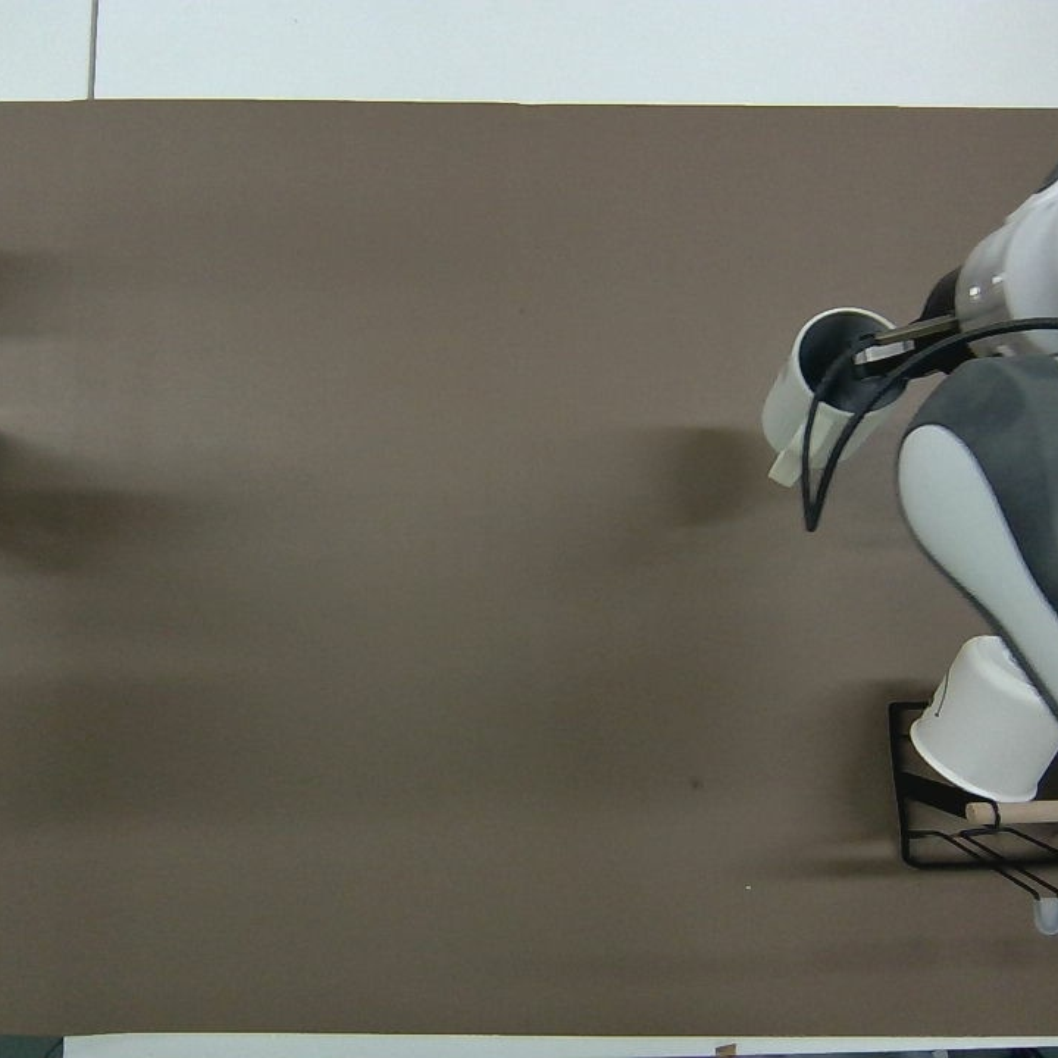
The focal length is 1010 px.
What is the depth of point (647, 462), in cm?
86.1
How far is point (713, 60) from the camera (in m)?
0.91
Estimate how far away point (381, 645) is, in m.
0.85
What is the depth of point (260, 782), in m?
0.84
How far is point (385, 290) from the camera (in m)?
0.88
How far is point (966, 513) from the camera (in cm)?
40.2
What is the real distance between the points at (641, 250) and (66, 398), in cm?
51.5
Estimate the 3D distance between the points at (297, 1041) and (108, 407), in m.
0.55
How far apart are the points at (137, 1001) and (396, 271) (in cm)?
64.3
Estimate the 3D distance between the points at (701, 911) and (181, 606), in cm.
50.0
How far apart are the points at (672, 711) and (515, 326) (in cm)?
35.6
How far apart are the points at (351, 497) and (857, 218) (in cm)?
50.7
